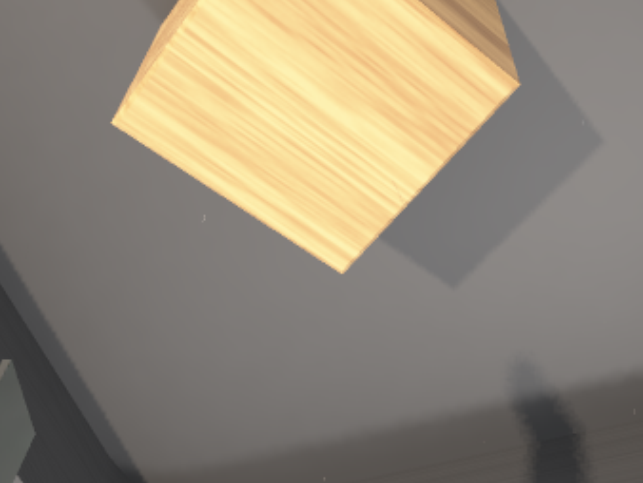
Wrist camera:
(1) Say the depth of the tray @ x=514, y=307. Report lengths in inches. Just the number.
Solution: 8.8
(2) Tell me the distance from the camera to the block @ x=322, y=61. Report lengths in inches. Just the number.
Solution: 5.9
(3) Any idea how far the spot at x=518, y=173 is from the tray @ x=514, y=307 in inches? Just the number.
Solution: 1.4
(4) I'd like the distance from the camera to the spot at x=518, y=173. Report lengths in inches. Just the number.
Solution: 8.1
